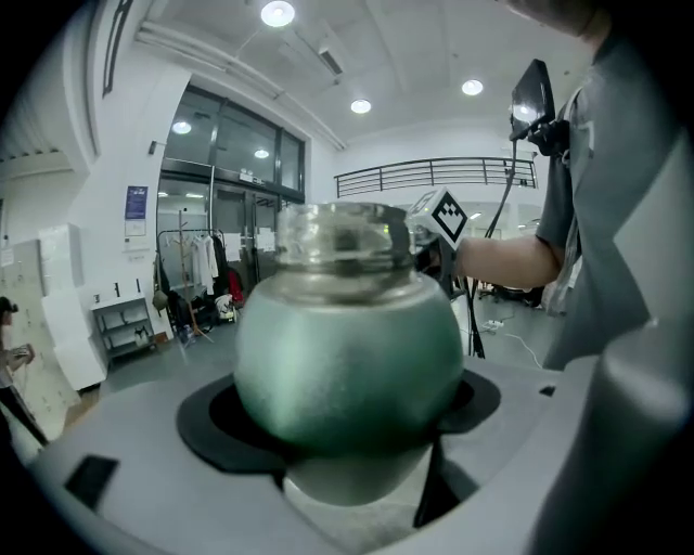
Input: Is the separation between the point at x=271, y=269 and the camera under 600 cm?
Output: Yep.
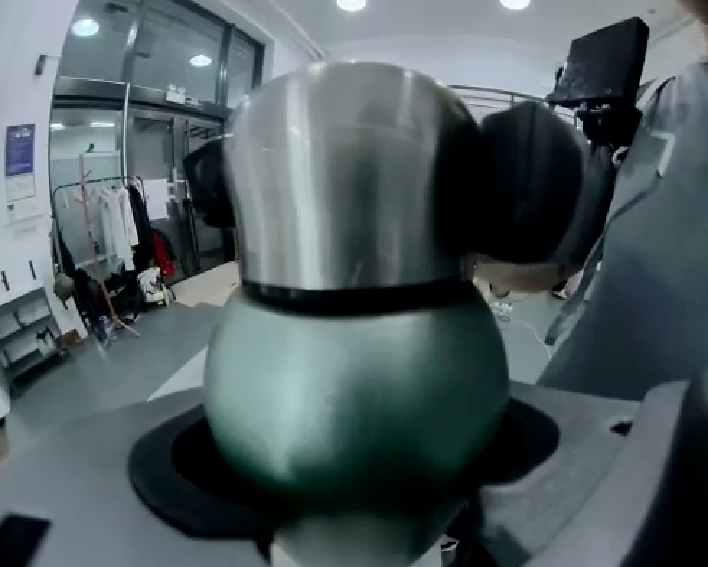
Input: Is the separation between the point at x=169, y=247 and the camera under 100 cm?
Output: Nope.
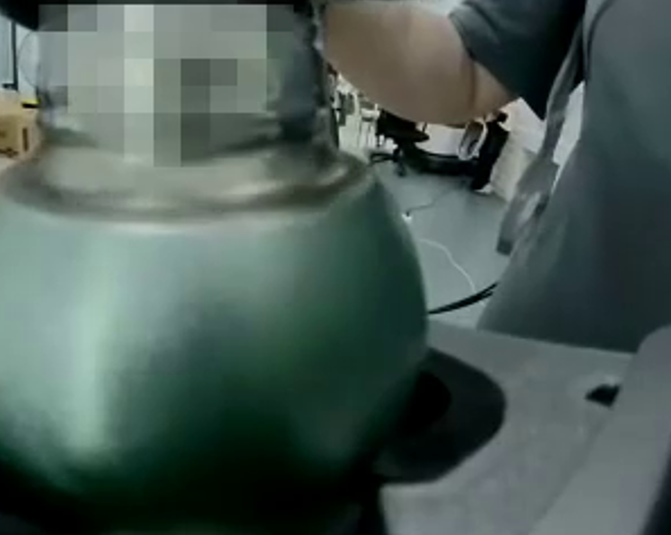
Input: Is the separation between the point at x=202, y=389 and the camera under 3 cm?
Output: Nope.
